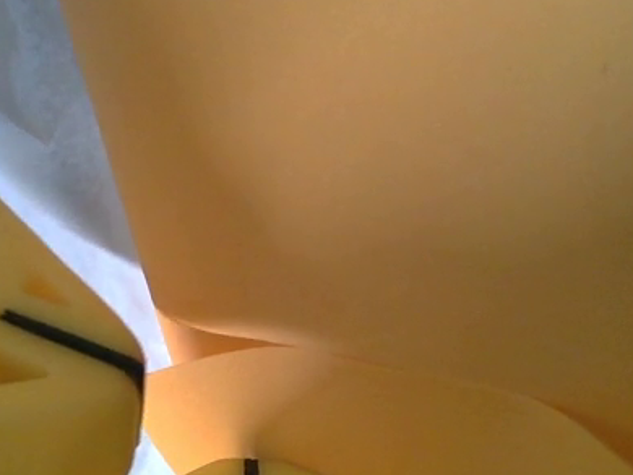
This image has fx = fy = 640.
**Say which is nearer to the lens: the point at (460, 312) or the point at (146, 412).**
The point at (460, 312)

**For the log: distance between the point at (43, 83) and the point at (80, 443)?**
5.9 cm

**How far does the camera sit from the point at (283, 2)?**
6.1 cm

**What's the range from the camera to the point at (80, 443)?**
6.3 cm

**How far does the camera sit from the point at (305, 250)?**
7.0 cm

**Compute the depth of the point at (305, 124) in camera coordinates.**
6.4 cm

**How far off is the point at (305, 124) from the point at (460, 312)?**
2.3 cm

**So how far is the point at (283, 2) from the point at (146, 412)?**
6.5 cm

